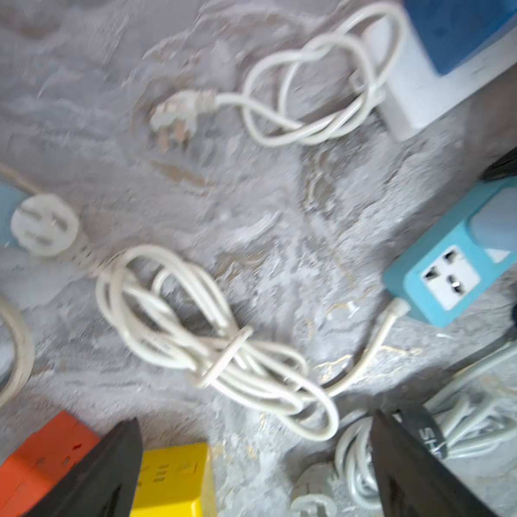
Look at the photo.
The left/right displacement of the plug at (45, 227) relative to the tool tip is 12.4 cm left.
Aligning the TCP with the teal power strip at (442, 273) requires a shift to the right.
Aiming the end effector at the plug at (45, 227) requires, in the camera image, a move up.
